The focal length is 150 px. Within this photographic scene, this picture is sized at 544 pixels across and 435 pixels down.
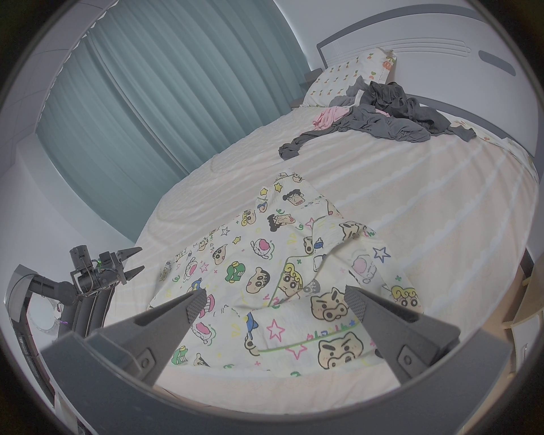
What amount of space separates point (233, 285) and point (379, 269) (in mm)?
247

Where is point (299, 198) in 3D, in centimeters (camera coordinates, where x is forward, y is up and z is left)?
(31.5, 4.1, -6.0)

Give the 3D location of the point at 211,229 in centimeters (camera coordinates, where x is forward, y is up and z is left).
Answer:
(42.4, -3.6, 18.1)

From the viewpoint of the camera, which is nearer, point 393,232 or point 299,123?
point 393,232

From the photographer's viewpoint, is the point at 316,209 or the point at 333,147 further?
the point at 333,147

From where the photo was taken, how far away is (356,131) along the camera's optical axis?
1.370 ft

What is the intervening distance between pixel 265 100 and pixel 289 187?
1.368 m

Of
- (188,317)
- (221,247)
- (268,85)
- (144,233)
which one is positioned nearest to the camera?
(188,317)

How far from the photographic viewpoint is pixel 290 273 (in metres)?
0.210

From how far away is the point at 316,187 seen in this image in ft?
1.083

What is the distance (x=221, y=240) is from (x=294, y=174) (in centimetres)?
25.6

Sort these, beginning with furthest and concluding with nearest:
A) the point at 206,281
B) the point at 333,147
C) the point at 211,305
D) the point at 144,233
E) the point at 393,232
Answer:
the point at 144,233 > the point at 333,147 > the point at 206,281 > the point at 211,305 > the point at 393,232

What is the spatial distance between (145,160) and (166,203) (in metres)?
0.786

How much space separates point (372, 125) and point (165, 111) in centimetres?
167.1

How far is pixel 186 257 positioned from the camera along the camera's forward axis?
1.300 feet

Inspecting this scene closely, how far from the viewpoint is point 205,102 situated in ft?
3.572

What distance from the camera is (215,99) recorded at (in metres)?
1.093

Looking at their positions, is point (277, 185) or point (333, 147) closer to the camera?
point (277, 185)

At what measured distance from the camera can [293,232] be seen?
26.9 centimetres

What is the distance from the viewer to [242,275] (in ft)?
0.879

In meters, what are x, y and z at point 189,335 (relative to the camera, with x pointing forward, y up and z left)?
(0.201, -0.214, 0.150)

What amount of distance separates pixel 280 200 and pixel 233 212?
0.160 meters

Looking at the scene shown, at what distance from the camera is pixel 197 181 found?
2.931 feet
